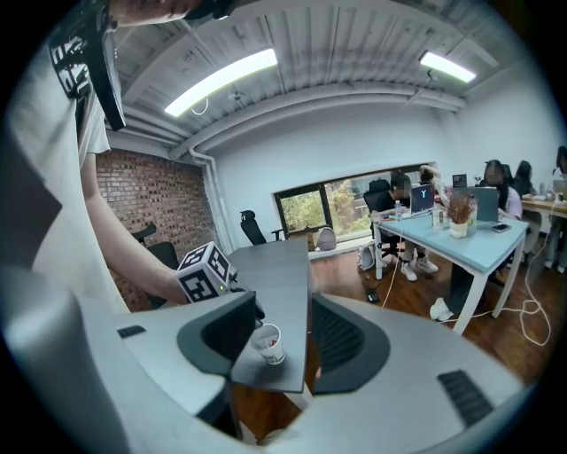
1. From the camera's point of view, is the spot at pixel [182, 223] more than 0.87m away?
yes
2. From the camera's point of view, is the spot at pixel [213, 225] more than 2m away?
yes
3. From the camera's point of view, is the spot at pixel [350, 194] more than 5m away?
no
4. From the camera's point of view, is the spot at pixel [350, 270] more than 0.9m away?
yes
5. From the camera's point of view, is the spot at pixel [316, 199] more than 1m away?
yes
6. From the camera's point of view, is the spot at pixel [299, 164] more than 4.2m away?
no
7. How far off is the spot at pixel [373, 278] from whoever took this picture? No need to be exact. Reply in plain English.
The depth is 1.3m.
